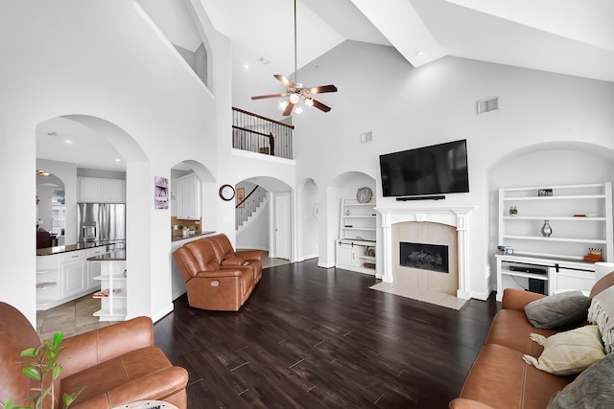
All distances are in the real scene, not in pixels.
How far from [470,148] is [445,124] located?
64cm

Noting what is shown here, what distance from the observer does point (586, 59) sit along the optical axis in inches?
109

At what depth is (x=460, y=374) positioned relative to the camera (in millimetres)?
2332

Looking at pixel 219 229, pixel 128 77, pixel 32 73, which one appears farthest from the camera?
pixel 219 229

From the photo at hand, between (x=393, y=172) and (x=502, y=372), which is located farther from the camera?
(x=393, y=172)

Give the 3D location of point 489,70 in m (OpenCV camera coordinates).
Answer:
(2.92, -2.14, 4.06)

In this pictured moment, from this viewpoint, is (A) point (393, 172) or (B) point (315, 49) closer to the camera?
(A) point (393, 172)

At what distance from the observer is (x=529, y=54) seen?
3.17 m

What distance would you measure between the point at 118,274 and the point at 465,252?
5461 millimetres

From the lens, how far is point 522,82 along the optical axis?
3781mm

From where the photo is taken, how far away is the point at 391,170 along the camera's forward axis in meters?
5.09

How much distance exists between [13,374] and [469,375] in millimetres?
2296

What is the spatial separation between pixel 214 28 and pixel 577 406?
6.95m

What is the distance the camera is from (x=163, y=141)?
370 centimetres

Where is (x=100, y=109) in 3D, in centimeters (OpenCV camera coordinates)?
(-212, -98, 261)

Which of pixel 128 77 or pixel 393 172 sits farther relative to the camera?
pixel 393 172

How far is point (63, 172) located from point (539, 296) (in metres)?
9.87

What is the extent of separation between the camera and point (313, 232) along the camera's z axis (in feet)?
25.2

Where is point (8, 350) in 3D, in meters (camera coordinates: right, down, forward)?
(-1.31, 0.64, 1.11)

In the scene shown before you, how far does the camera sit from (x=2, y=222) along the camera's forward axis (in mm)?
1730

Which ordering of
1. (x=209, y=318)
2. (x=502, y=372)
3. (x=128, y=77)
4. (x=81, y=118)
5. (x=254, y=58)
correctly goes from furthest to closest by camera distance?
(x=254, y=58) > (x=209, y=318) > (x=128, y=77) > (x=81, y=118) > (x=502, y=372)

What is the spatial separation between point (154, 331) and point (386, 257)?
4154mm

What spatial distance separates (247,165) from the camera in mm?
5977
